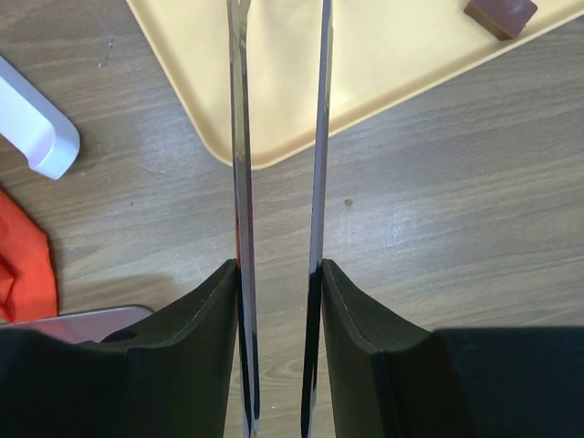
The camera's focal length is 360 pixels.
<question>How much is the distance from the spot at (99, 96) to the spot at (146, 190)? Answer in mm. Use a full sentence.</question>
<answer>The vector from the spot at (99, 96) to the spot at (146, 190) has a length of 67 mm.</answer>
<question>I'm wondering how far the spot at (343, 121) is from the spot at (471, 203). Answer in mm. Use a full sentence.</question>
<answer>From the spot at (471, 203) to the spot at (343, 121) it is 112 mm.</answer>
<question>Could you estimate how far the spot at (146, 190) is from the camera? Answer in mm. Use a full sentence.</question>
<answer>As far as I can tell, the spot at (146, 190) is 249 mm from the camera.</answer>
<question>how far apart the spot at (409, 136) and the spot at (171, 147)
Answer in mm. Use a full sentence.</question>
<answer>The spot at (409, 136) and the spot at (171, 147) sit about 162 mm from each other.</answer>
<question>Camera-to-spot at (343, 121) range? Answer in mm. Use a full sentence.</question>
<answer>The spot at (343, 121) sits 235 mm from the camera.</answer>
<question>How much distance separates the camera from the spot at (171, 147)? Answer in mm. Use a full sentence.</question>
<answer>Relative to the camera, the spot at (171, 147) sits at a depth of 241 mm.</answer>
